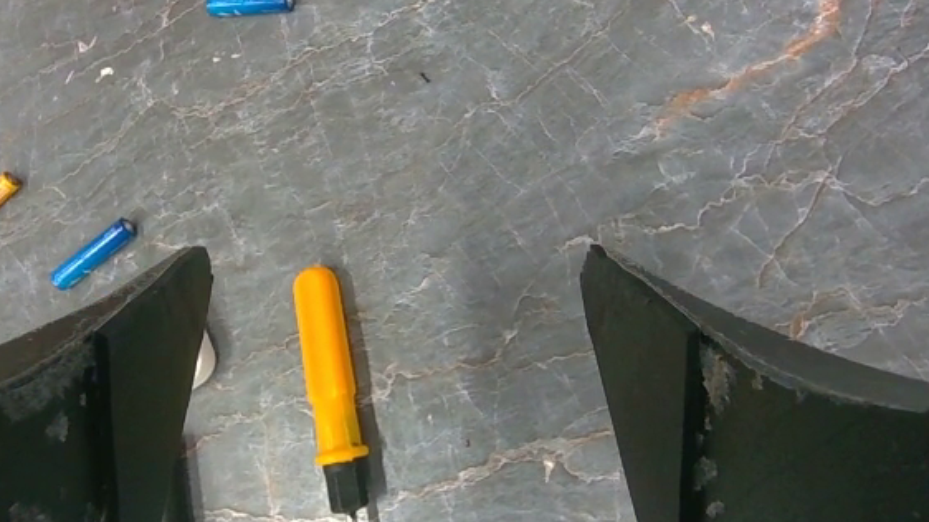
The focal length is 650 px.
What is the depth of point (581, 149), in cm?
24.9
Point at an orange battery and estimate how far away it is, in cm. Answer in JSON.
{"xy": [2, 189], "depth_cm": 31.4}
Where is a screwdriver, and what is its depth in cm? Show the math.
Pixel: (318, 301)
Edge pixels: (316, 427), (357, 421)
Span in pixels = sqrt((357 - 316)^2 + (427 - 421)^2) = 41 px
Physical span ≈ 1.5 cm
Distance from the camera = focal length * physical span / span in pixels = 650 * 1.5 / 41 = 23.8 cm
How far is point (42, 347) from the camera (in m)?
0.094
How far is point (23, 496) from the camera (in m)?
0.076
